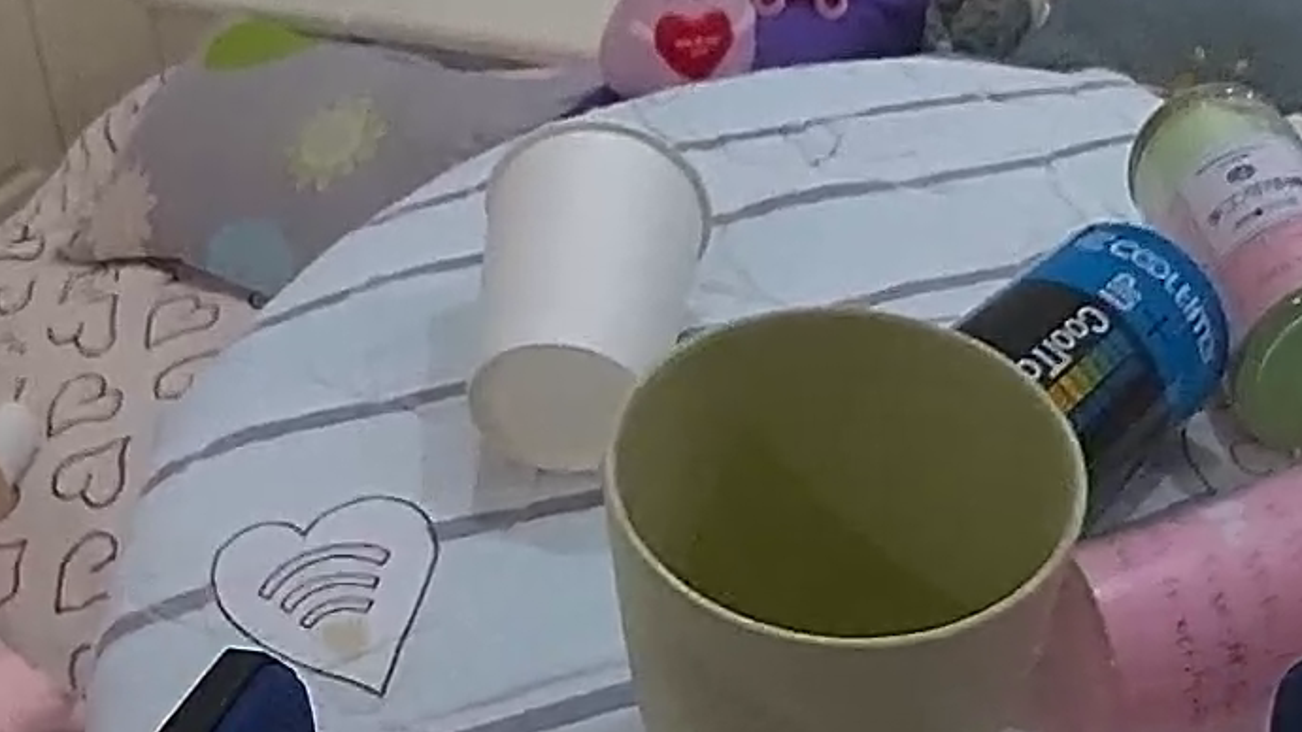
Making a two-panel strip of the pale green cup @ (840, 593) and the white paper cup @ (574, 291) arranged as they are in the photo, which panel goes on the left, the white paper cup @ (574, 291) or the pale green cup @ (840, 593)? -> the white paper cup
Is it false or true that the pink cup @ (1223, 623) lies on the side of the pale green cup @ (840, 593) opposite the left? -> true
Taking error as where the robot ended minus where it should be, in image x increasing rightward: if it should be at the pink cup @ (1223, 623) but ended at the white paper cup @ (574, 291), is the error positive or negative? -> negative
